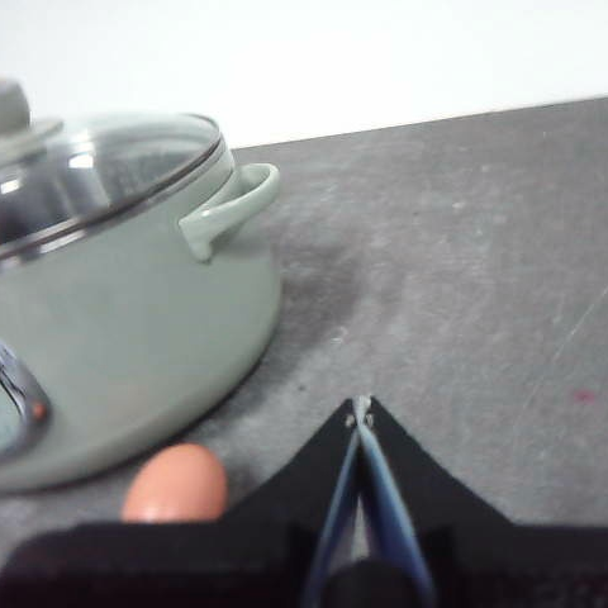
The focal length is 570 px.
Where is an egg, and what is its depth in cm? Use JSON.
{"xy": [180, 487], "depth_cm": 25.3}
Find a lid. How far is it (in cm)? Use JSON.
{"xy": [31, 165], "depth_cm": 32.0}
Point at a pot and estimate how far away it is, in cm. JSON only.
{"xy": [115, 285], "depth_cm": 26.6}
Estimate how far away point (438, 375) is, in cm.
33.0
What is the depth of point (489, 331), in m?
0.354
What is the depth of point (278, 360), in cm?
37.7
